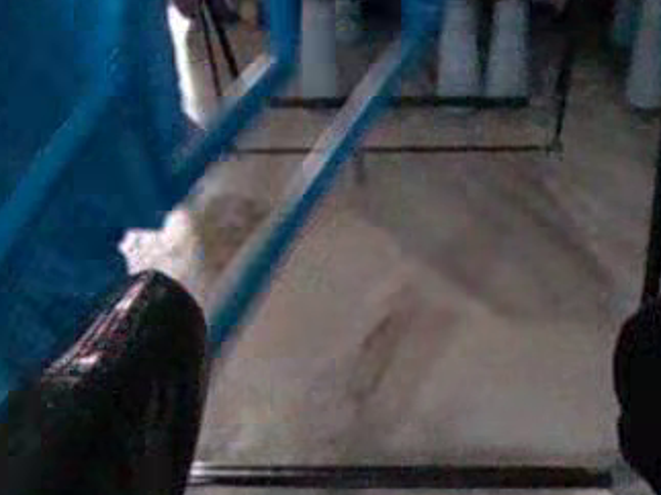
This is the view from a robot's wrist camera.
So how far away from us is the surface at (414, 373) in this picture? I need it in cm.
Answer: 101.5cm
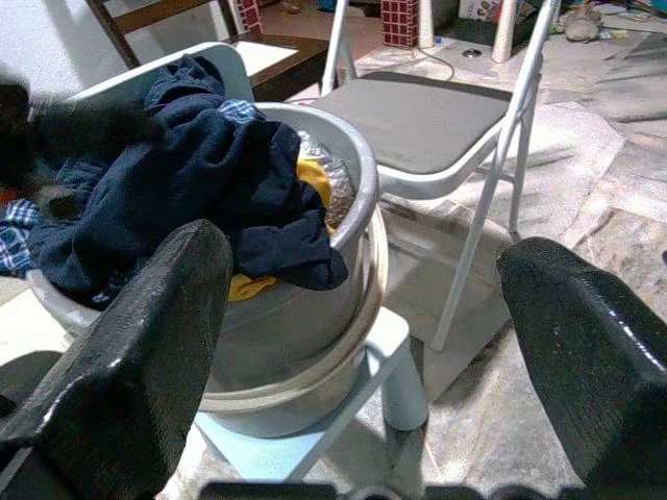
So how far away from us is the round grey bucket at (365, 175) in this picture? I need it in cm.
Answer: 37.5cm
